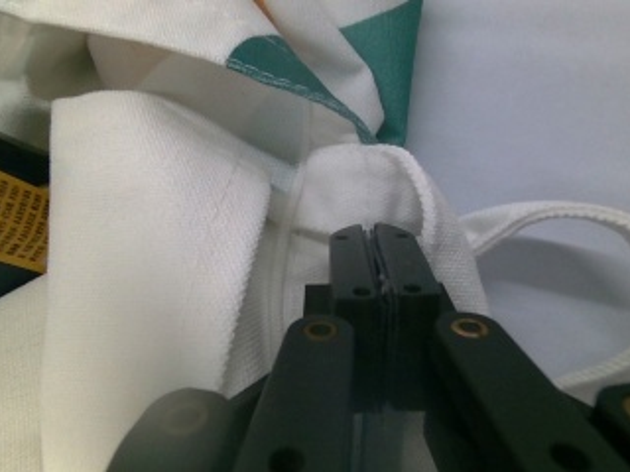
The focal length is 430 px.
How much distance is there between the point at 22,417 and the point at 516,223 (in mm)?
116

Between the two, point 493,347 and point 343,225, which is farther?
point 343,225

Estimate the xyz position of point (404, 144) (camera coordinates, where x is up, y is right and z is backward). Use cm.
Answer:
(3.2, 3.1, -14.8)

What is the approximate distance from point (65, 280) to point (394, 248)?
0.221 ft

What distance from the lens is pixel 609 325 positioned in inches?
4.38

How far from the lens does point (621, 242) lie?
116mm

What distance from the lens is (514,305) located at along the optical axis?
12.0 centimetres

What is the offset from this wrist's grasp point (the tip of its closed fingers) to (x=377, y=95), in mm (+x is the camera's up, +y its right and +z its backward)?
(50, 6, -19)

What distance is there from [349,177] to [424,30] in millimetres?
88

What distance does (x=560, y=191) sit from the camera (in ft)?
0.412

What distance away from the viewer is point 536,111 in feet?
0.448

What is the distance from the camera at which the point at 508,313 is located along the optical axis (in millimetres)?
120

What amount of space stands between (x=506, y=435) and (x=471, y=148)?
0.358ft

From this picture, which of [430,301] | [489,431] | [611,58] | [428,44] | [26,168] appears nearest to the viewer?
[489,431]

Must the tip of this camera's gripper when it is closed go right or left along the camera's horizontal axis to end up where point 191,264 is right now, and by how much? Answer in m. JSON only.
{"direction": "left", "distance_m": 0.037}

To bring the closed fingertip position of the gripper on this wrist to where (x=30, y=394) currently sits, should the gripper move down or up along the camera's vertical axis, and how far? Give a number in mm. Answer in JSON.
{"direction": "down", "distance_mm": 27}

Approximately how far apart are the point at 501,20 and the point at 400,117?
0.180ft

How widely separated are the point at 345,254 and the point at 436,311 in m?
0.023

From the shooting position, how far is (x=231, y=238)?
86 millimetres

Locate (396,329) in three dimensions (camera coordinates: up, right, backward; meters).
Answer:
(-0.017, 0.015, -0.076)

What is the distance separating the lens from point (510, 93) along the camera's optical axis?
14.1 centimetres

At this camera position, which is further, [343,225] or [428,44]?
[428,44]

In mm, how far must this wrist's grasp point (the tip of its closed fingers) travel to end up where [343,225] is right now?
12

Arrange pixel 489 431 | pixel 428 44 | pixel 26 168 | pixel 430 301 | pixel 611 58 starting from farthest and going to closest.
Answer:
pixel 428 44 → pixel 611 58 → pixel 26 168 → pixel 430 301 → pixel 489 431

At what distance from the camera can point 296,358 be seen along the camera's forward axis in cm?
6.4

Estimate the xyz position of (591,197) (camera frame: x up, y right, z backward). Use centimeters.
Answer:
(1.1, 8.1, -12.2)

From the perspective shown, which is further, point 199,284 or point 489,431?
point 199,284
